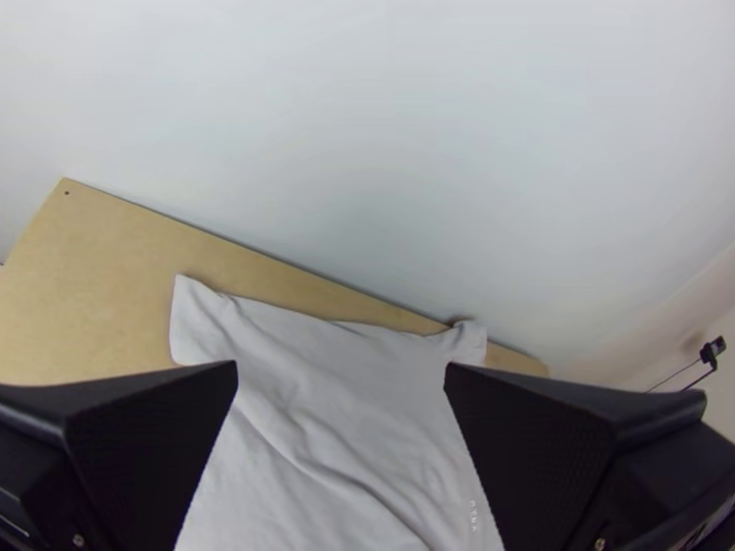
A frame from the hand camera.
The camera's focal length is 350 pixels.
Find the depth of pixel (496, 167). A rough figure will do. around 45 cm
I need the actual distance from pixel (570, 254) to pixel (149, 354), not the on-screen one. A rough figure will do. around 71 cm
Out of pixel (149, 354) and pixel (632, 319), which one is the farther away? pixel (632, 319)
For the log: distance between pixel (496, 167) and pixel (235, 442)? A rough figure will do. around 48 cm
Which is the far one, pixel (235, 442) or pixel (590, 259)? pixel (590, 259)
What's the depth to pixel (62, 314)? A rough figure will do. around 28 cm
